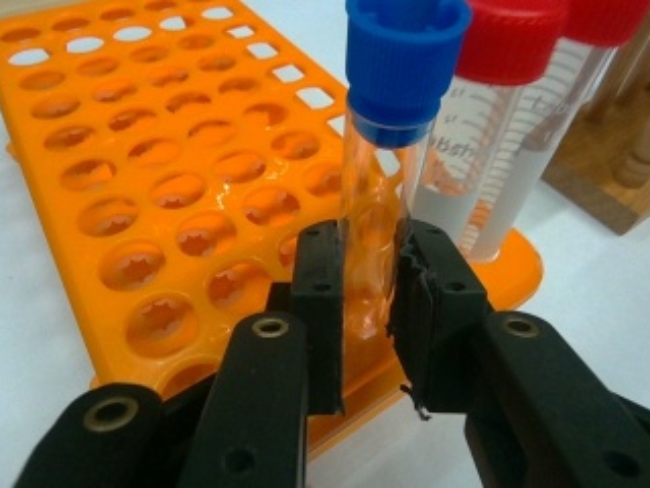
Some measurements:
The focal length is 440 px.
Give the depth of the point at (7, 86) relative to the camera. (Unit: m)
0.176
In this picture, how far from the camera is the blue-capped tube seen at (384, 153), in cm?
6.2
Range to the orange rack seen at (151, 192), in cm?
14.3
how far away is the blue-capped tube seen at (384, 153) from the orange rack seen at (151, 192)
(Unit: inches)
4.1
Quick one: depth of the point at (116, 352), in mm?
106
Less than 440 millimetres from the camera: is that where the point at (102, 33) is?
Yes
